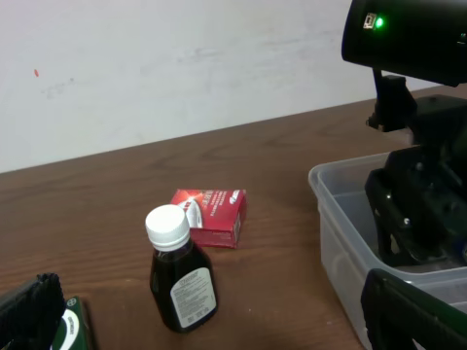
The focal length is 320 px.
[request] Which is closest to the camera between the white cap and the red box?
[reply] The white cap
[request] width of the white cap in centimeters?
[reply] 2.9 centimeters
